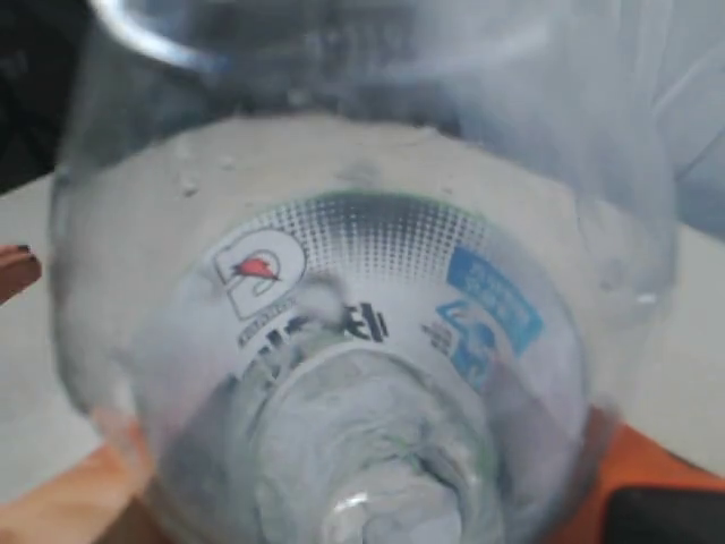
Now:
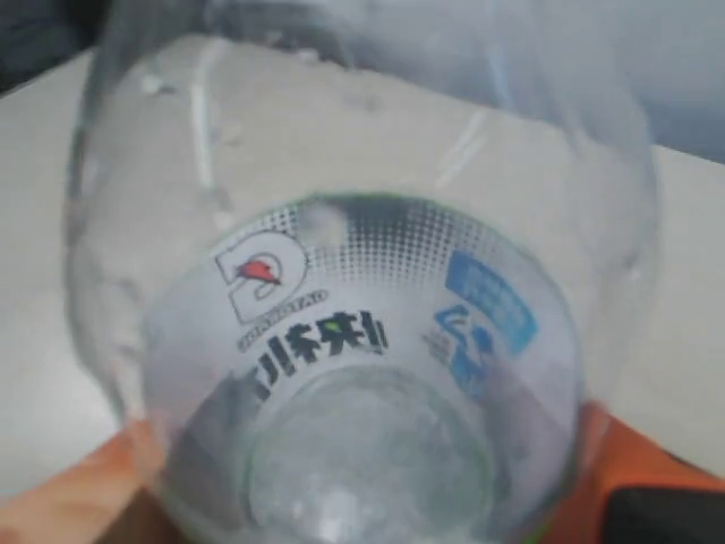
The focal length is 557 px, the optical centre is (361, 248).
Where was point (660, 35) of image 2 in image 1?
out of view
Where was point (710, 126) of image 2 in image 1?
out of view
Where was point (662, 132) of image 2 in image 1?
out of view
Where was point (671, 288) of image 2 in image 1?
out of view
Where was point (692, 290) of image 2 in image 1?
out of view
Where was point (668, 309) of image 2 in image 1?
out of view
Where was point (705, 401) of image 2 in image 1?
out of view
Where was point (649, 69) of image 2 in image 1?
out of view
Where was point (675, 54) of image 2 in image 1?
out of view
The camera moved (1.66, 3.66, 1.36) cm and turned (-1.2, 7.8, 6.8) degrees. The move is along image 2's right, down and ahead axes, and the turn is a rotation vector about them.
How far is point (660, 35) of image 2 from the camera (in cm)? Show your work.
Match in image 1: out of view, so can't triangulate
Depth ≈ 56.9 cm
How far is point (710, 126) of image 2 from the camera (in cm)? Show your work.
Match in image 1: out of view, so can't triangulate
Depth ≈ 59.8 cm
